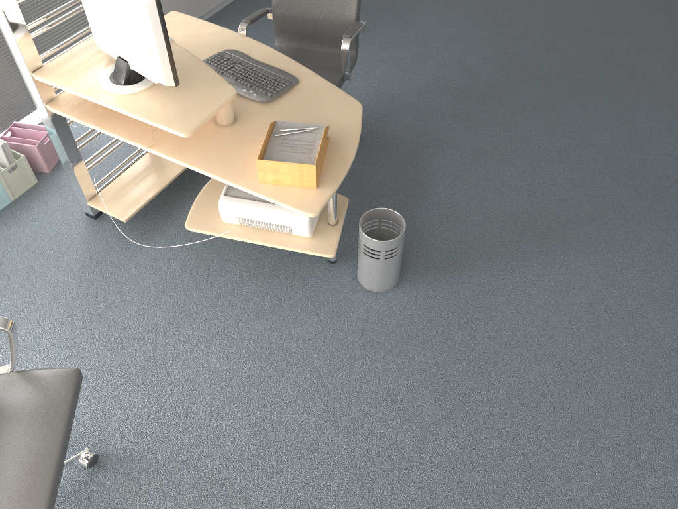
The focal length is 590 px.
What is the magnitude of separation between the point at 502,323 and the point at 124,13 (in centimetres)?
205

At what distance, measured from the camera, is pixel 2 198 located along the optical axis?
319 cm

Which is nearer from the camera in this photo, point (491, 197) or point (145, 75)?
point (145, 75)

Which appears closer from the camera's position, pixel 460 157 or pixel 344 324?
pixel 344 324

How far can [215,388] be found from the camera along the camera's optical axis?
2.51 m

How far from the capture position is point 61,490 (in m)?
2.22

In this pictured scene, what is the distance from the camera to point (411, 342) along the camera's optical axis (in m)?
2.66

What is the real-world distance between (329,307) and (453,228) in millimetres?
829

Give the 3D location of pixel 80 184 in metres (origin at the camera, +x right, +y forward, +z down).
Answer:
(-1.30, 2.96, -0.35)

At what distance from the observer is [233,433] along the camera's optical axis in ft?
7.79

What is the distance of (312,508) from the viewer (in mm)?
2185

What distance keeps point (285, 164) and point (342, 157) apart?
0.30 m

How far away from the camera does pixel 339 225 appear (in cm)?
275

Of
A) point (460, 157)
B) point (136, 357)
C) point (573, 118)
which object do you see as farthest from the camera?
point (573, 118)

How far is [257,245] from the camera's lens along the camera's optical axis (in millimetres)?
3038

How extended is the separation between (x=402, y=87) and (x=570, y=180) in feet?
4.24

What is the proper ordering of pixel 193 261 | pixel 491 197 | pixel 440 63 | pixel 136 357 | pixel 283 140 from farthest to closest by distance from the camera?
pixel 440 63 → pixel 491 197 → pixel 193 261 → pixel 136 357 → pixel 283 140

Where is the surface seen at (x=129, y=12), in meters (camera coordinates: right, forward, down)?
(-0.77, 2.15, -0.88)

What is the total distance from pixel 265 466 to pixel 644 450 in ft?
4.92

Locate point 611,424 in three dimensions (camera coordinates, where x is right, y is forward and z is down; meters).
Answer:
(1.12, 2.40, 0.70)

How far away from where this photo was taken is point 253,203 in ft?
8.62

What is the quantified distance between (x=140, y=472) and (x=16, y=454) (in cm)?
60

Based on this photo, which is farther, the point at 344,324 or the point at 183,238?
the point at 183,238
